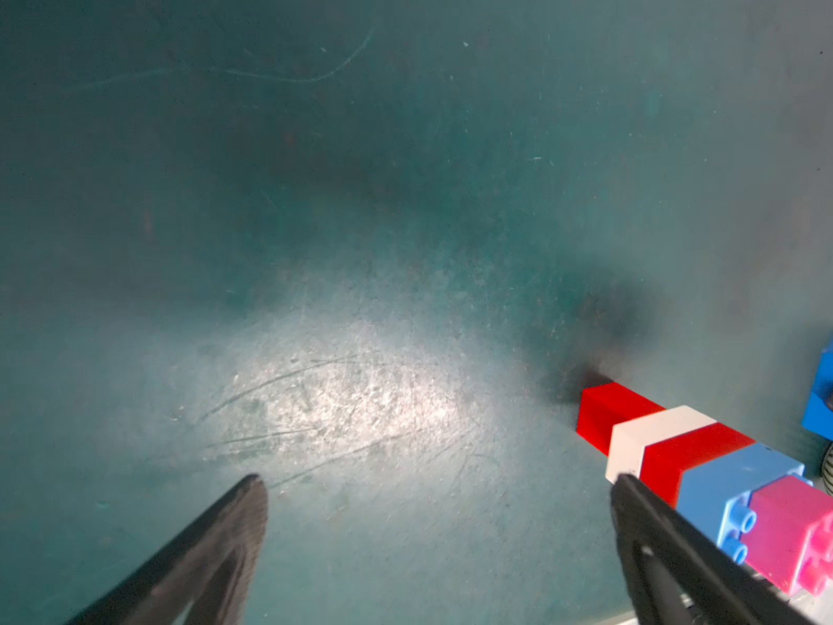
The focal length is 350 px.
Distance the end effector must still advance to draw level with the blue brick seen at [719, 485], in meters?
Around 0.043 m

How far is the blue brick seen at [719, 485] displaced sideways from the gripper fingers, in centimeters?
Right: 12.5 cm

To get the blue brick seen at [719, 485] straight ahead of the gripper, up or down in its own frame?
Down

